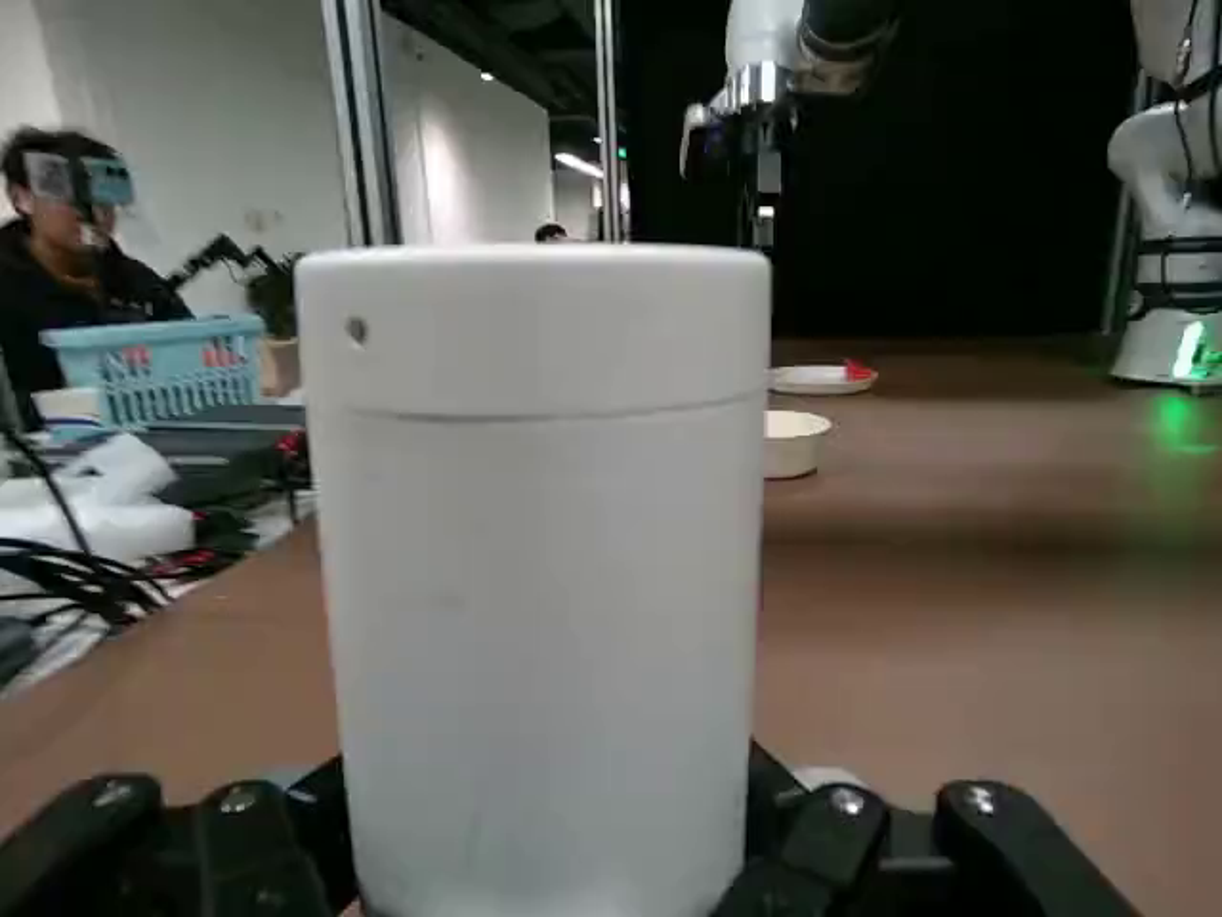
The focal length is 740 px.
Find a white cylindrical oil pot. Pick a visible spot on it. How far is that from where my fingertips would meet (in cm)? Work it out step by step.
Where the fingertips would meet: pixel (575, 709), depth ~ 15.6 cm
White cylindrical oil pot: pixel (545, 574), depth ~ 7.5 cm
Ahead = object depth - fingertip depth = 7.5 - 15.6 = -8.1 cm
Right of the fingertips ~ 0.1 cm
Down from the fingertips ~ -4.0 cm
Total distance = sqrt(ahead**2 + right**2 + down**2) = sqrt((-8.1)**2 + 0.1**2 + (-4.0)**2) = 9.0 cm
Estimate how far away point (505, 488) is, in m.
0.072
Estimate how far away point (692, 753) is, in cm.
8.8
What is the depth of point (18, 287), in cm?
127.1
